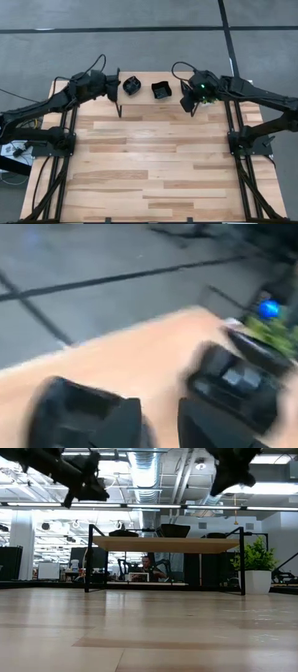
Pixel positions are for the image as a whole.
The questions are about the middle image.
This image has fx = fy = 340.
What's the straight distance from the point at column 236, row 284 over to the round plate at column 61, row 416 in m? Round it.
roughly 3.7 m
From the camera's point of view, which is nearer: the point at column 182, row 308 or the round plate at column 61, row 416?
the round plate at column 61, row 416
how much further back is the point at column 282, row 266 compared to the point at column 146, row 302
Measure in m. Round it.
roughly 1.7 m
